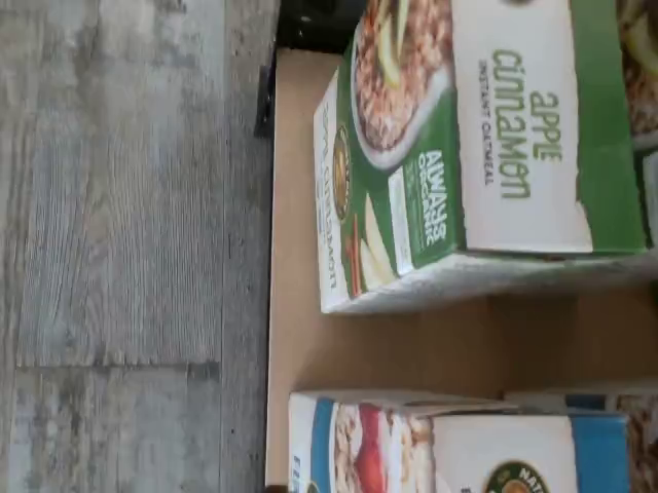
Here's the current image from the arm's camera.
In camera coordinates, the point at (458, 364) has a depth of 38 cm.
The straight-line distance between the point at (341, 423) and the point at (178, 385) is 22 cm.
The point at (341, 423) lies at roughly 24 cm from the camera.
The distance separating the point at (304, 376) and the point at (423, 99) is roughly 21 cm.
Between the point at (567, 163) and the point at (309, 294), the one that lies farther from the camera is the point at (309, 294).
